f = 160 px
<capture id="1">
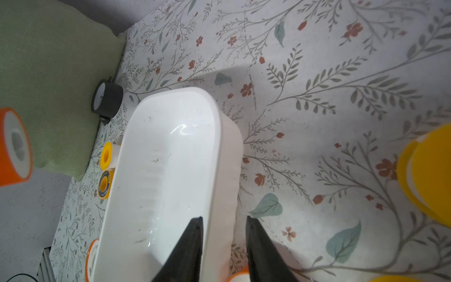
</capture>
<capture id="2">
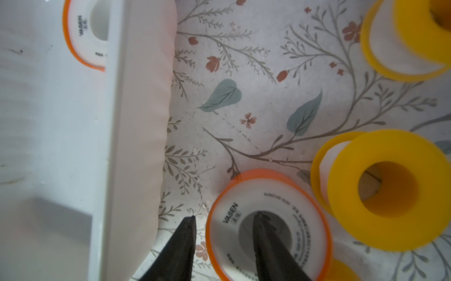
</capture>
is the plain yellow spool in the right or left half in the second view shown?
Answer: right
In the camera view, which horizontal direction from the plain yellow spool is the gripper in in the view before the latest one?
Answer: right
